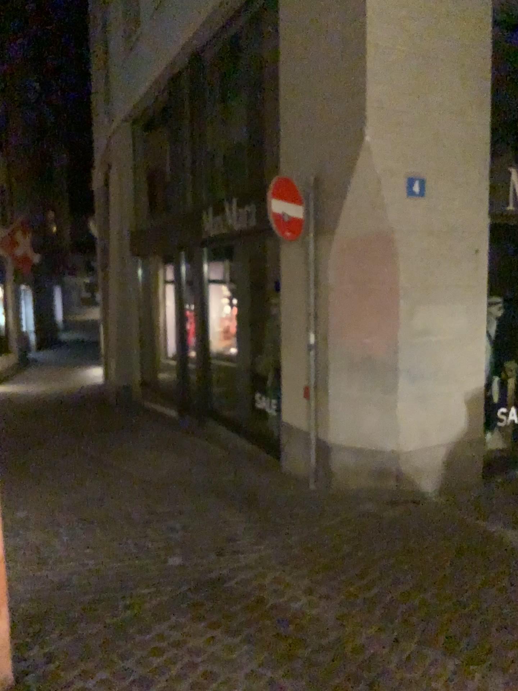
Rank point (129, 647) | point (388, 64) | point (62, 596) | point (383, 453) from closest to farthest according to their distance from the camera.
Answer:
point (129, 647), point (62, 596), point (388, 64), point (383, 453)

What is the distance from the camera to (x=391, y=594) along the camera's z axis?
3.24 meters

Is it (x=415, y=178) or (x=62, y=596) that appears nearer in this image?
(x=62, y=596)

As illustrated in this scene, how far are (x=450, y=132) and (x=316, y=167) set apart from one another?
43.2 inches

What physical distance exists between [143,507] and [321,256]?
2.51 meters

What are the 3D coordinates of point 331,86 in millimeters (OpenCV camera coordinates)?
(578, -1966, 4562)

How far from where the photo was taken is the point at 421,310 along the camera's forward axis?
4.73m

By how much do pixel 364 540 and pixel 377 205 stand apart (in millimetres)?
2448

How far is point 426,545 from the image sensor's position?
3.86 metres

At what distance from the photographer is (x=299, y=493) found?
191 inches

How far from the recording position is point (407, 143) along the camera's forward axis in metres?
4.51

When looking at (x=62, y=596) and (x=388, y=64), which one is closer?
(x=62, y=596)

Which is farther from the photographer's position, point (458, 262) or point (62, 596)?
point (458, 262)

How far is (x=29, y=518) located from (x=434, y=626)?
309 cm

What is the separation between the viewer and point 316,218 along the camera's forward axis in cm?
498

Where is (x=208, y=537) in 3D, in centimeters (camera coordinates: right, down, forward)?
(-34, 136, 398)

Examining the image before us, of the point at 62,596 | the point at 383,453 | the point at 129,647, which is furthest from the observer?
the point at 383,453

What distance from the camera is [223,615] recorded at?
9.76 ft

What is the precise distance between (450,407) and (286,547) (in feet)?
6.45

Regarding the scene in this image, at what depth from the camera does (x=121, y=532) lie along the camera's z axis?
414 centimetres

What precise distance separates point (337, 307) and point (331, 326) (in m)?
0.17

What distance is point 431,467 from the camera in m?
4.79

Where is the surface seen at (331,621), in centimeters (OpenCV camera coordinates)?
(37, 143, 295)
